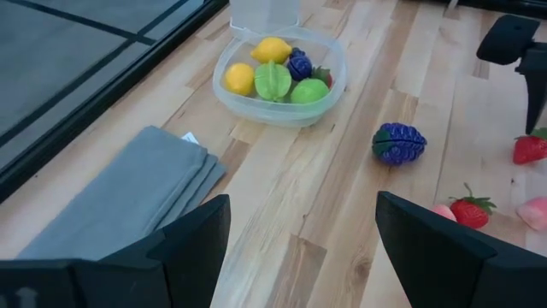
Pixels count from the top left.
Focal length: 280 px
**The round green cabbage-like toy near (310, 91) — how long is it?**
5 cm

